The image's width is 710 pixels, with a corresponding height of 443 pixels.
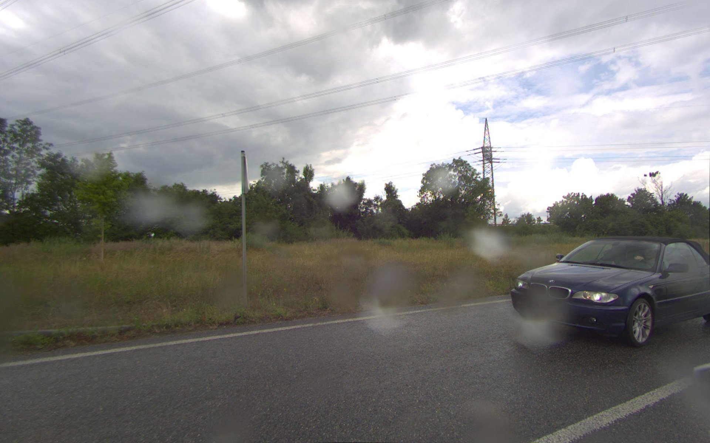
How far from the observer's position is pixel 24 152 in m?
26.9

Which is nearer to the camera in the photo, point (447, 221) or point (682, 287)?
point (682, 287)

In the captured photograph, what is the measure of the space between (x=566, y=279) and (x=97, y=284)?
33.8ft

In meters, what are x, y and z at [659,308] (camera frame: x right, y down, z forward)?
(4.12, 1.10, 4.97)

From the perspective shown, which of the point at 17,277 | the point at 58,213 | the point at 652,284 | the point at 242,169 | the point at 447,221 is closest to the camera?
the point at 652,284

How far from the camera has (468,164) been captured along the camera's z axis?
58412 millimetres

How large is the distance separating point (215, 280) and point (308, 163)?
3840 centimetres

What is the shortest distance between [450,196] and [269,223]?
29.7 meters

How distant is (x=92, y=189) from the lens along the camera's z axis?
1368 centimetres

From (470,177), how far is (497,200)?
7.13 m

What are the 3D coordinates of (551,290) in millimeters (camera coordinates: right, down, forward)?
(3065, 1011, 5767)

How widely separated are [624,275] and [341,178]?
152 feet

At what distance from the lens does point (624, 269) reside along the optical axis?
5241mm

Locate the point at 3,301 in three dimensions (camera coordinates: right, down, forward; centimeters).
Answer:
(-753, 157, 774)

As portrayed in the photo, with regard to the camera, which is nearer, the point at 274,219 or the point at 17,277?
the point at 17,277

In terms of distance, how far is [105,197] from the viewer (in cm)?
1322

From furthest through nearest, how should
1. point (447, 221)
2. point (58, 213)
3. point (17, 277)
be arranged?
point (447, 221) → point (58, 213) → point (17, 277)

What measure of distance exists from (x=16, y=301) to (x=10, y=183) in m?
26.3

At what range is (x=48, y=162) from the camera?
27.7 metres

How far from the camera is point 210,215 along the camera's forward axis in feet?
114

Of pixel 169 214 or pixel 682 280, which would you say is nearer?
pixel 682 280

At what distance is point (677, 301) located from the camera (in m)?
5.27

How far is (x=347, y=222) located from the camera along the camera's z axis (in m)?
51.8
